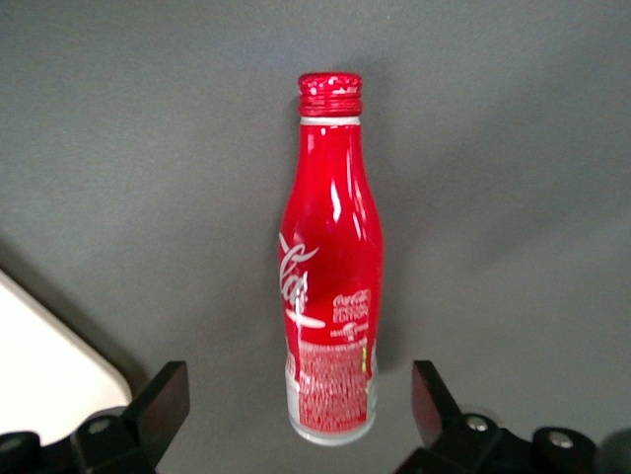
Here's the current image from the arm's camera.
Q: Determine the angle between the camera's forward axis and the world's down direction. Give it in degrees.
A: 19°
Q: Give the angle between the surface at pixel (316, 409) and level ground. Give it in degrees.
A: 23°
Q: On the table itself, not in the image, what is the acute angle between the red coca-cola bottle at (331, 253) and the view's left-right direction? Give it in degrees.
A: 88°
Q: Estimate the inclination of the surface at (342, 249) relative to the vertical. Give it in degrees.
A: 74°
